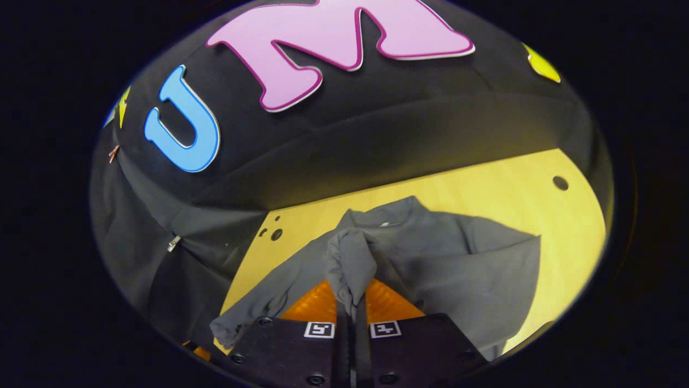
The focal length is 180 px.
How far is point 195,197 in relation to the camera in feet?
1.71

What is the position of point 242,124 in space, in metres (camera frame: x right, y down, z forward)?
(-0.206, -0.160, 0.287)

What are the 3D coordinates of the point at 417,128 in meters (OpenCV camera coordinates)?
(0.135, -0.139, 0.287)

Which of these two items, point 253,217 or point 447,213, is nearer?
point 447,213

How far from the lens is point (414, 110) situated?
0.25 metres

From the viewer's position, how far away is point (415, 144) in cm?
32.3

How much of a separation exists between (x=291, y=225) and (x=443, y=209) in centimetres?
46.0

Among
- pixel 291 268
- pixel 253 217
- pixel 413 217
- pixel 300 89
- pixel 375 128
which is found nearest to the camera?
pixel 300 89

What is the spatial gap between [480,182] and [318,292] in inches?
16.87

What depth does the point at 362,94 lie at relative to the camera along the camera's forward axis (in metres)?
0.24

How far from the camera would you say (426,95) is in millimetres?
219

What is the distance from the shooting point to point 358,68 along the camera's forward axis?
193 millimetres

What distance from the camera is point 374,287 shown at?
107 millimetres

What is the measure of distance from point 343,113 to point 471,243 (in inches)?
13.23

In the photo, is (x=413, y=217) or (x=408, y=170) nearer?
(x=413, y=217)

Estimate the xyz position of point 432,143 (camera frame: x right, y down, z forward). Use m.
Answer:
(0.179, -0.118, 0.315)

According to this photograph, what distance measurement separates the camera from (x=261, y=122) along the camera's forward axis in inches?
11.30

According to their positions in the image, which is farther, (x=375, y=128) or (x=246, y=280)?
(x=246, y=280)

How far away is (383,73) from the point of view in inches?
7.75

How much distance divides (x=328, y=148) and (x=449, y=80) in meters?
0.28

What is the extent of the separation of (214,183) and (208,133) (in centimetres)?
23.4

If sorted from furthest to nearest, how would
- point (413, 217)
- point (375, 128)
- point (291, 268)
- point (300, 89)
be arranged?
point (291, 268), point (413, 217), point (375, 128), point (300, 89)

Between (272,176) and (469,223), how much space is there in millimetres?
477
